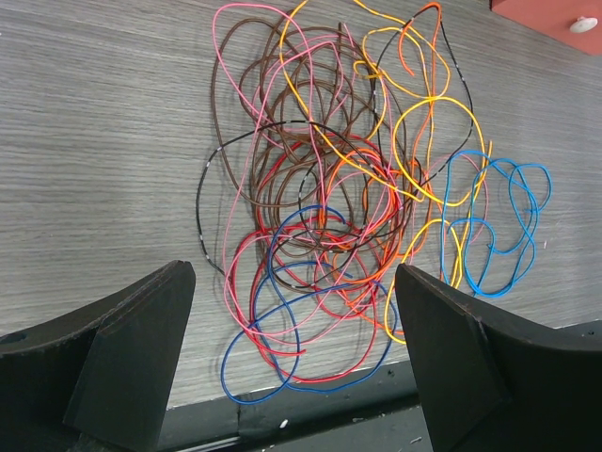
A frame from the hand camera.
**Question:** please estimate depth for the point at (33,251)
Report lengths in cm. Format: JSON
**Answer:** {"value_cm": 19.9}

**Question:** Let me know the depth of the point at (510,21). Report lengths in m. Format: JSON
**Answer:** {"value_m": 0.364}

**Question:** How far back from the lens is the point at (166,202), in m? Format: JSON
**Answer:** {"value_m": 0.229}

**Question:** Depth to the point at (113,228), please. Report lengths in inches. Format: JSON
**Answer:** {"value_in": 8.5}

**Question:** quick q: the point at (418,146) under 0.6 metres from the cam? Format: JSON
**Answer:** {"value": true}

